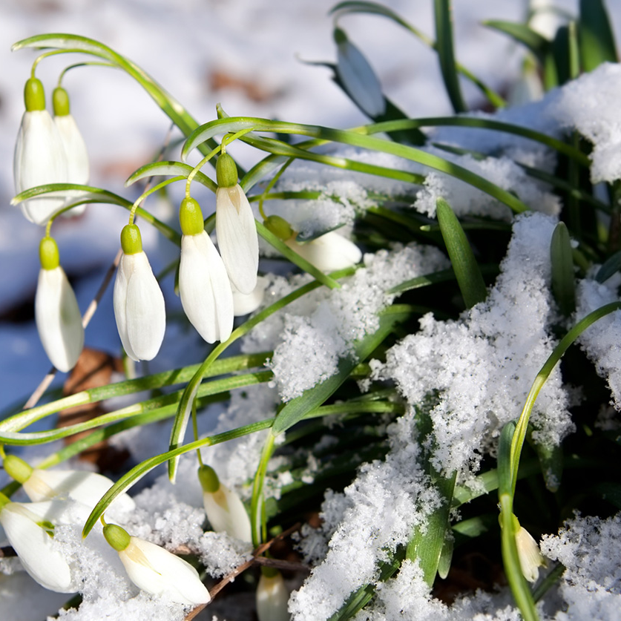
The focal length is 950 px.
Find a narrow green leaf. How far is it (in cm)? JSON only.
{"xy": [461, 256], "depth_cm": 17.7}
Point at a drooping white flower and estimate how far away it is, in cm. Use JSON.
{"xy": [202, 278], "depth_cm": 15.6}
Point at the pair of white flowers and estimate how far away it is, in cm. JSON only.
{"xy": [48, 150], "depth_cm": 18.4}
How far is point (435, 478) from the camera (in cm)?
17.2
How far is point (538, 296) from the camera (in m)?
0.180
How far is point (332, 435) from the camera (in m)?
0.203
